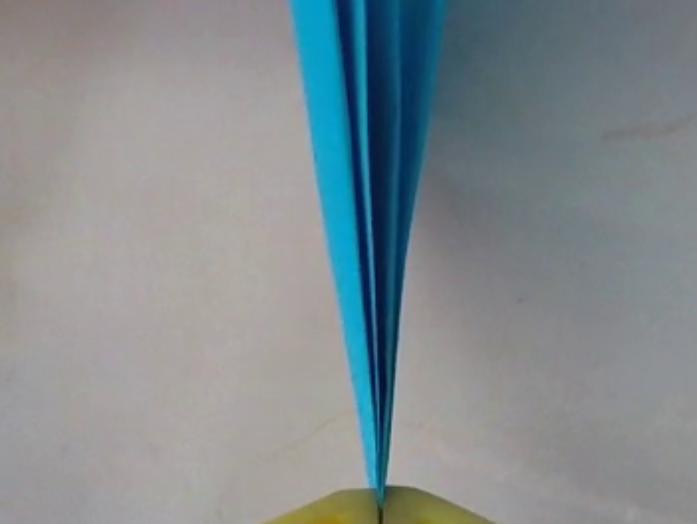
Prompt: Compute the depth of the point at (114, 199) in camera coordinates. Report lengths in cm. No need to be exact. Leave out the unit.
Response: 25

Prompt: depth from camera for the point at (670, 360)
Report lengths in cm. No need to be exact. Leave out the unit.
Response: 15

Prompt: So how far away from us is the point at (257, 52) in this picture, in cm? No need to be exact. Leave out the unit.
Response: 20

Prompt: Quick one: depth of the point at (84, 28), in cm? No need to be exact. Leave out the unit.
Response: 25

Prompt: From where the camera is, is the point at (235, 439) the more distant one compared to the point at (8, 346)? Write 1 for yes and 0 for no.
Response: 0

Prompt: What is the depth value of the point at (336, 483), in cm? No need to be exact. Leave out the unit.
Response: 20

